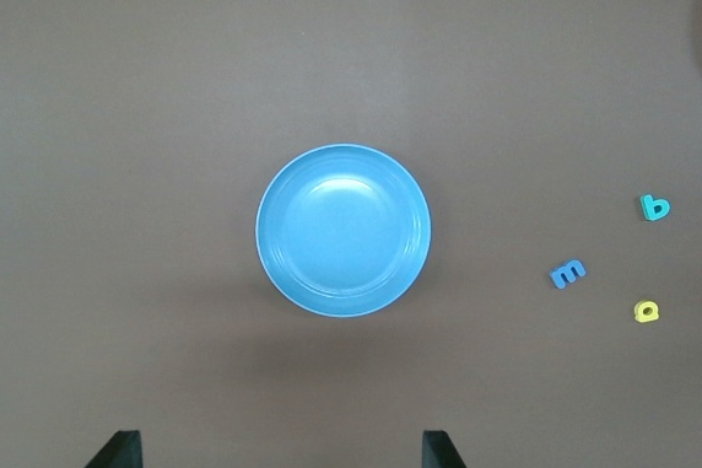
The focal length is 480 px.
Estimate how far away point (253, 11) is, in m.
0.520
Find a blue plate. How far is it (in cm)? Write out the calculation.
Pixel: (343, 215)
Edges: (255, 230), (430, 230)
Span in pixels = 430 − 255 = 175 px
True span ≈ 19.6 cm
Distance = focal length × true span ÷ span in pixels = 480 × 19.6 ÷ 175 = 53.8 cm
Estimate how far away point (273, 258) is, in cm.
54.8
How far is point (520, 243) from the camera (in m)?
0.560
